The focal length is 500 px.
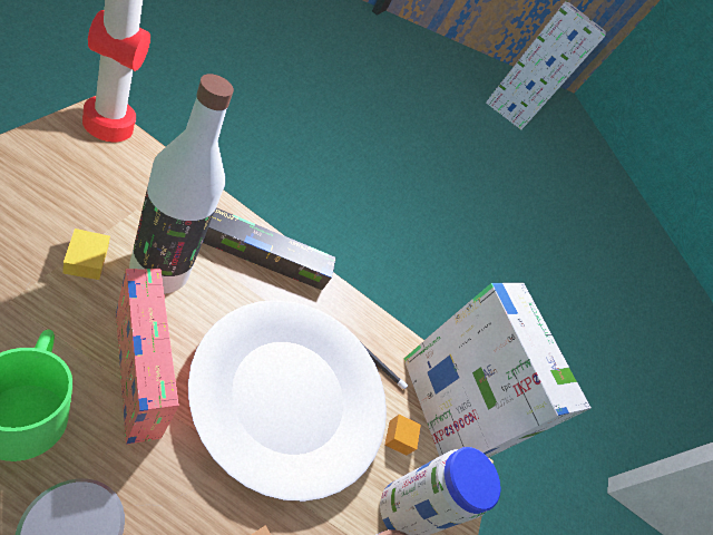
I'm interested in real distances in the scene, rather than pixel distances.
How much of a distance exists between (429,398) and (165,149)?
1.568 ft

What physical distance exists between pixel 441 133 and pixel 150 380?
2.563 meters

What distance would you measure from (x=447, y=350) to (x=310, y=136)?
1.709m

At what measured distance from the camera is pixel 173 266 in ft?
1.988

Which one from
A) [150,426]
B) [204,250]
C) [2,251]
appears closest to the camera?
[150,426]

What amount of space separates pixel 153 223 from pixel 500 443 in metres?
0.482

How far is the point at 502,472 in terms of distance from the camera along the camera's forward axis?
163.1 cm

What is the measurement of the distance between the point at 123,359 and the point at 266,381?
0.174m

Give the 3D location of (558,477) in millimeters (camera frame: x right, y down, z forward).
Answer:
(702, 729, 1726)

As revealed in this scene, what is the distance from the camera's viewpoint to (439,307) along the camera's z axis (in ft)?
6.406

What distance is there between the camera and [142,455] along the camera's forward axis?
20.80 inches

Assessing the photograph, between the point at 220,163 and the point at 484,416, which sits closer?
the point at 220,163

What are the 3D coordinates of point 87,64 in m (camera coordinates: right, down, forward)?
(-0.995, -0.752, 1.840)

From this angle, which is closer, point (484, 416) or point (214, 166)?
point (214, 166)

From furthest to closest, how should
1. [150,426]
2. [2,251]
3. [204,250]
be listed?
[204,250]
[2,251]
[150,426]

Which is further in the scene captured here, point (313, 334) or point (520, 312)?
point (313, 334)

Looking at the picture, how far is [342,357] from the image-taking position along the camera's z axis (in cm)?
70.6

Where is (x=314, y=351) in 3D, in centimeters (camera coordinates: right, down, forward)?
(-5.9, 11.8, 69.8)

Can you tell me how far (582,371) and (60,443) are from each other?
207.8 cm

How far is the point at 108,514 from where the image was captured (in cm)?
45.6

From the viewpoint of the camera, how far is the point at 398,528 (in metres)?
0.583

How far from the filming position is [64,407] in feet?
1.466

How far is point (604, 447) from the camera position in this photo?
1.920 m
